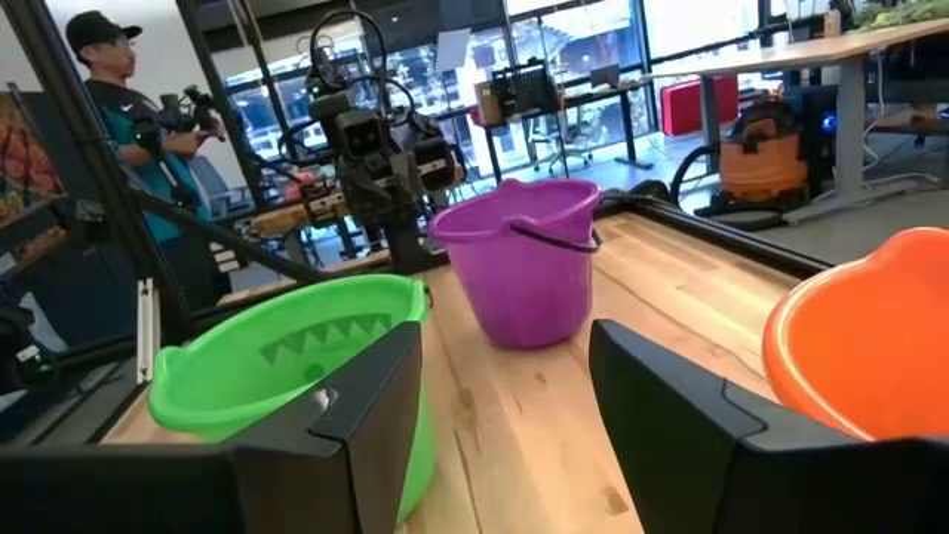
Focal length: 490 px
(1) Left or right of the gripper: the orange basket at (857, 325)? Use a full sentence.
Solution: Compared with the jaws, the orange basket at (857, 325) is off to the right.
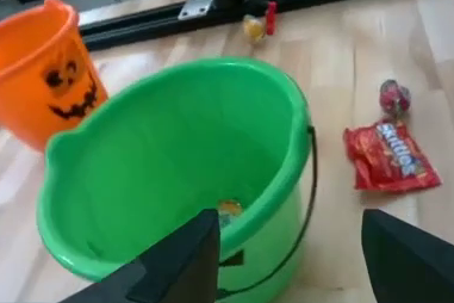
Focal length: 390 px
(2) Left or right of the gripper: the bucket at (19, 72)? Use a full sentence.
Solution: Compared with the jaws, the bucket at (19, 72) is off to the left.
